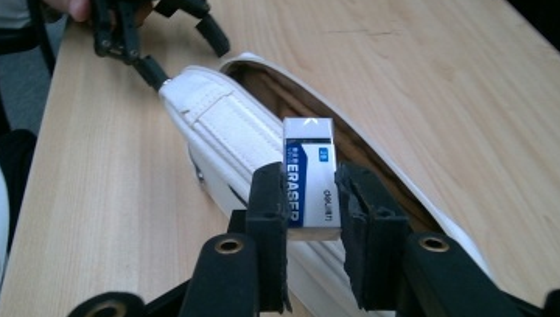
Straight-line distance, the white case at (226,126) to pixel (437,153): 22 cm.
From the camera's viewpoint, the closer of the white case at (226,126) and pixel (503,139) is the white case at (226,126).
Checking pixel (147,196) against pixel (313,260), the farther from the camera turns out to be pixel (147,196).
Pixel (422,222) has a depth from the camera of 16 cm.
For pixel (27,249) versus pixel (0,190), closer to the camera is pixel (27,249).
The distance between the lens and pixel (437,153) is 32 cm.
